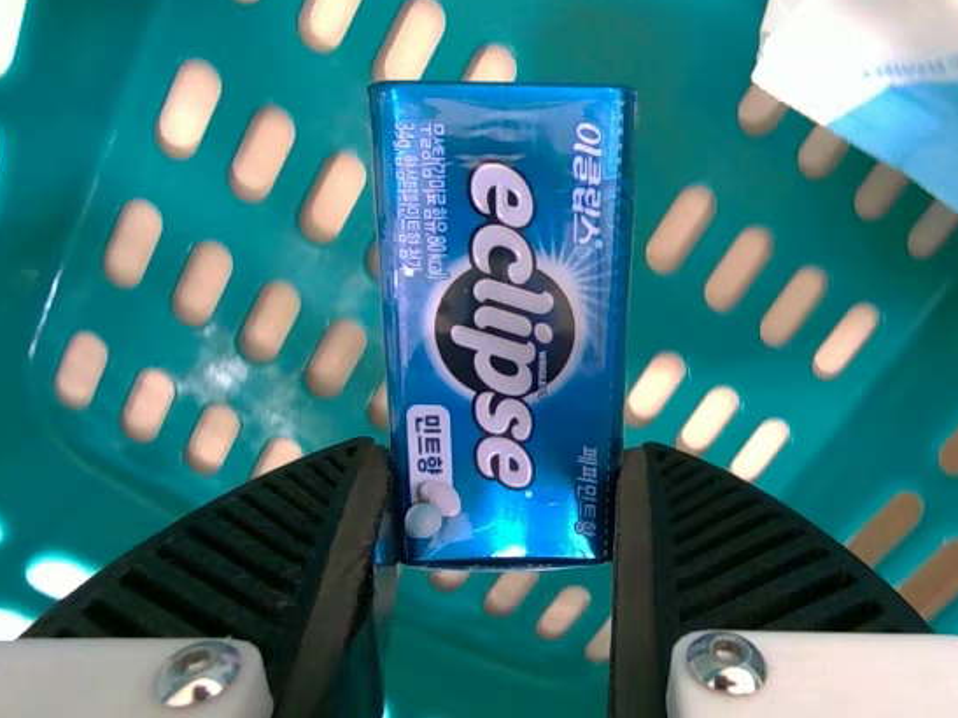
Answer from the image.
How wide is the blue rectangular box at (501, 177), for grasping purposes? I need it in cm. Around 3.8 cm.
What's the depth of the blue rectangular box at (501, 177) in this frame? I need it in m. Around 0.103 m.
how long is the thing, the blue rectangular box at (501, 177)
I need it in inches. Around 3.1 in.
